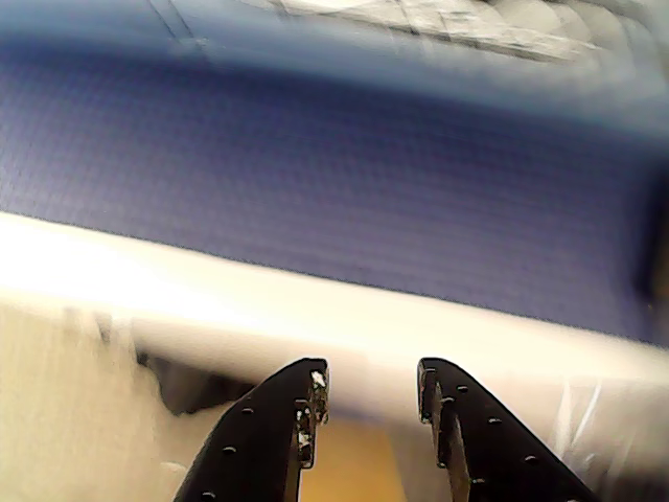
Q: Please report the distance between the lens and point (309, 211). Give it in cm.
A: 27.8
Q: depth from camera for point (402, 154)
Give it in cm.
A: 28.1
Q: how far between point (344, 168) and point (275, 87)
Give it in cm.
A: 4.4
Q: what depth is point (416, 127) at
Give it in cm.
A: 28.2
Q: Based on this photo, what's the distance between point (309, 211) and point (377, 72) in cm?
A: 6.4
Q: what depth is point (377, 72) at
Give it in cm.
A: 28.2
Q: How far is point (402, 154) to point (349, 227) in cm?
A: 3.7
